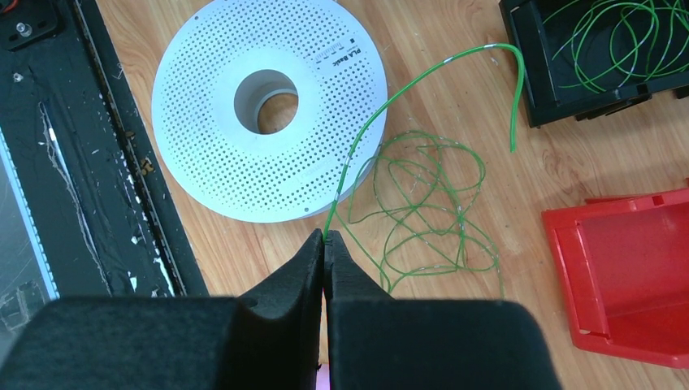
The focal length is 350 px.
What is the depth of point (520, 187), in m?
0.331
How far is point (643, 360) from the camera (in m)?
0.257
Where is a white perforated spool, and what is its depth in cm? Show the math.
Location: (257, 49)
Edges: (152, 111), (374, 111)
Size in pixels = 374 - 152 = 222 px
True size ~ 18.8 cm
Depth = focal length * true size / size in pixels = 350 * 18.8 / 222 = 29.6 cm
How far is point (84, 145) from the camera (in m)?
0.372
